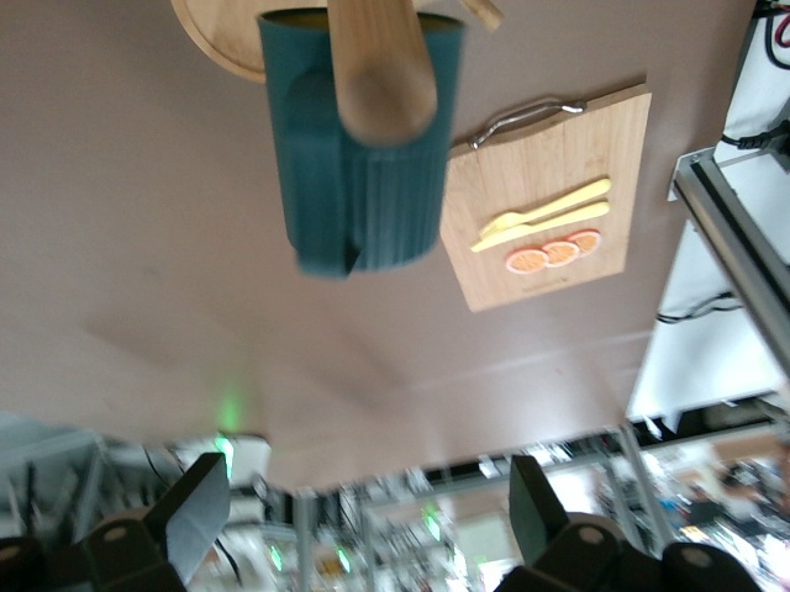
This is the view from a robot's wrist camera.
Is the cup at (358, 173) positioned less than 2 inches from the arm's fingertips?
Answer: No.
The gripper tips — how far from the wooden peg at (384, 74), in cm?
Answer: 12.7
